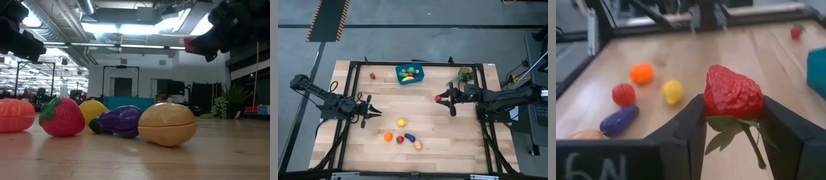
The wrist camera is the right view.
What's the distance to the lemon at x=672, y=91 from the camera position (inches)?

13.9 inches

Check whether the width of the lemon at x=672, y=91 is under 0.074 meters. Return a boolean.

true

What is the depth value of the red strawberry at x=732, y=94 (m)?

0.087 meters

